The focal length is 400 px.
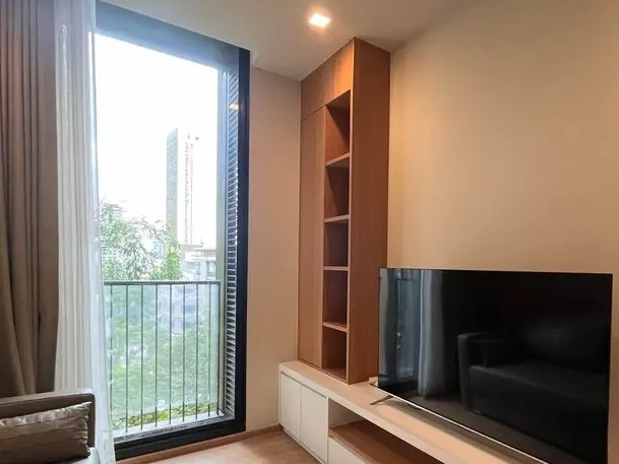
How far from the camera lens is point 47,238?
224cm

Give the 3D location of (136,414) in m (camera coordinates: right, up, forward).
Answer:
(-1.12, -1.23, 2.74)

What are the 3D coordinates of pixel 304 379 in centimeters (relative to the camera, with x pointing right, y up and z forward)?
(-2, -97, 254)

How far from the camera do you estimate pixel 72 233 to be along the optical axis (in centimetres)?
236

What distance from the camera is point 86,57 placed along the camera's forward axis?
2.50 meters

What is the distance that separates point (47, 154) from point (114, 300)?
3.02 feet

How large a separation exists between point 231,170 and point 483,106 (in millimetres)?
1799

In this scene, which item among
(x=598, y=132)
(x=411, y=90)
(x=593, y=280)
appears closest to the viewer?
(x=593, y=280)

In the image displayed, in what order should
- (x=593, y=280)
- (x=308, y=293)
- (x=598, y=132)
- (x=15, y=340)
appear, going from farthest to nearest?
(x=308, y=293), (x=15, y=340), (x=598, y=132), (x=593, y=280)

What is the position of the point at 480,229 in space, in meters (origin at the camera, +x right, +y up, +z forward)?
(0.86, 0.01, 1.91)

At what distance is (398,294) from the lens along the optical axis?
2.01 meters

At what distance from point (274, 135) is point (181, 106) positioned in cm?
64

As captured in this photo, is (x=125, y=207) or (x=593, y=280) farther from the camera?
(x=125, y=207)

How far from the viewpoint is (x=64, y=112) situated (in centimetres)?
241

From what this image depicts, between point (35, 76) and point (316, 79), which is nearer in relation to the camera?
point (35, 76)

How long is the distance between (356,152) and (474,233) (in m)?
0.91

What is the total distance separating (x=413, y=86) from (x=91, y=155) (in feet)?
6.07

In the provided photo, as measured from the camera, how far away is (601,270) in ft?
4.46

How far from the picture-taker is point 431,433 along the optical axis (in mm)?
1620

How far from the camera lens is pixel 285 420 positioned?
280 centimetres

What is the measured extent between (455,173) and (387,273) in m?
0.65

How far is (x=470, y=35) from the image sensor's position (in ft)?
6.85

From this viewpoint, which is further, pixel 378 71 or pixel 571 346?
pixel 378 71
